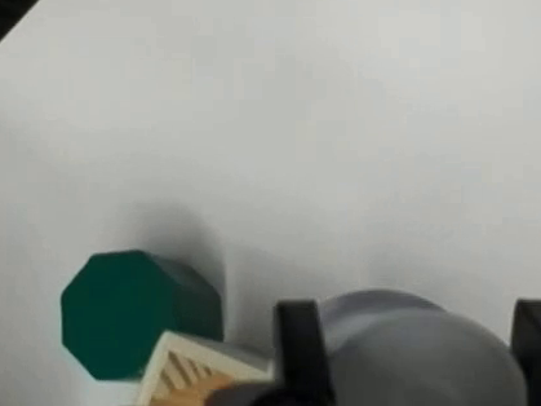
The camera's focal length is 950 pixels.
Q1. How much distance separates the camera from the spot at (316, 401) (cm)? No need to be exact. Return JSON.
A1. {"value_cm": 13}

Q2. Looking at this photo, is the spot at (465, 361) or the spot at (25, 146) farther from where the picture was taken? Return JSON.
A2. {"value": "spot at (25, 146)"}

Q3. Would the spot at (469, 40) be farther from the viewpoint than the spot at (164, 366)? Return JSON.
A3. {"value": true}

